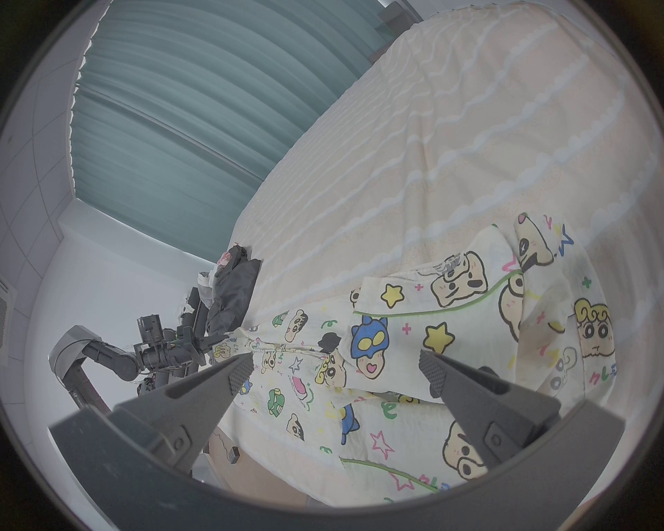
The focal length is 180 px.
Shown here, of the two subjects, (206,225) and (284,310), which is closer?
(284,310)

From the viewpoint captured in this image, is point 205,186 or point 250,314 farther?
point 205,186

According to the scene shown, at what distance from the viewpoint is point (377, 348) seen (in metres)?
0.139

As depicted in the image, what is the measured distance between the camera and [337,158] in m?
0.416

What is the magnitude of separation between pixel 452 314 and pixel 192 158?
1995 millimetres

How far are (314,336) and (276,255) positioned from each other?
290 millimetres

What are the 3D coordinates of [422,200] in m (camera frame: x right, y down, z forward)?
(0.105, -0.075, 0.188)

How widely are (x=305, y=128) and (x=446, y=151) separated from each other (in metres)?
1.421

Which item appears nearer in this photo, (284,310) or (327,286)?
(327,286)

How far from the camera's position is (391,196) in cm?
23.2

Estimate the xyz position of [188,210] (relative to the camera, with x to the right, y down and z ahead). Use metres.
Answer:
(-1.622, -0.631, 1.648)

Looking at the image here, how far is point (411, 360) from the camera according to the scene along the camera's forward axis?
115 mm

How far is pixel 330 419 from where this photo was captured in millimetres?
159

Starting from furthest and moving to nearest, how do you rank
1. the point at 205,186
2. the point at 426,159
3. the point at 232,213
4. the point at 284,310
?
the point at 232,213
the point at 205,186
the point at 284,310
the point at 426,159

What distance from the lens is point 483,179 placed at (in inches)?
5.45

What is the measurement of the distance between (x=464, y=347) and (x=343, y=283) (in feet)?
0.543

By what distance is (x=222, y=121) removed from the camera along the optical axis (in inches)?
40.39

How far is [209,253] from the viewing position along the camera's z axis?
2248mm

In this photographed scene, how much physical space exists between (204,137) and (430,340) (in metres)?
1.854

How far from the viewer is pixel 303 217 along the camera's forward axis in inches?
16.35

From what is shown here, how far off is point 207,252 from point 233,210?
0.910 m

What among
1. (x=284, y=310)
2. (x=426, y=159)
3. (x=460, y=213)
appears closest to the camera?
(x=460, y=213)

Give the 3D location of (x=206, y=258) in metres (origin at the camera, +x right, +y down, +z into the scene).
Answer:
(-1.856, -0.104, 2.323)
